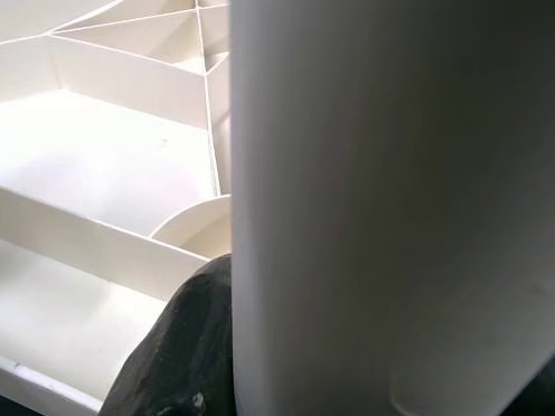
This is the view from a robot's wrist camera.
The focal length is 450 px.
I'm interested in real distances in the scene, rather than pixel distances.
If I drew a straight line from pixel (360, 26) to pixel (530, 117), how long would it be? Round it. Answer in a sentence. Answer: It comes to 0.02 meters.
How much deeper does pixel (0, 402) sit in the image than pixel (320, 17)? Round it. Answer in a sentence. Answer: The gap is 0.09 meters.
Compute the depth of pixel (109, 267) in camera coordinates. Round it. Tell me briefly. Answer: Somewhere near 0.17 meters.
Can you tell how far pixel (386, 46) is from the camera? Round it. Tell me briefly. Answer: 0.05 meters from the camera.
I want to know how far pixel (0, 402) is from pixel (320, 17). Round it. Answer in a sentence. Answer: It's about 0.15 meters.
what depth is pixel (530, 117) at
Round it. Answer in a sentence. Answer: Pixel (530, 117) sits about 0.05 meters away.
For this image, determine the depth of pixel (536, 59). Round it. Tell me briefly. Answer: 0.04 meters from the camera.
